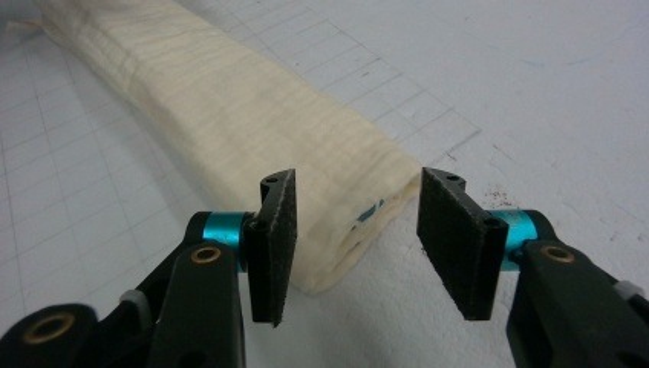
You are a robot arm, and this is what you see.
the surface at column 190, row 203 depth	0.159m
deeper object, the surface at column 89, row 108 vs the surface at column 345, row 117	the surface at column 89, row 108
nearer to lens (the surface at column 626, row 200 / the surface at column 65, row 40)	the surface at column 626, row 200
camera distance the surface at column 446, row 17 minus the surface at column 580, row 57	0.034m
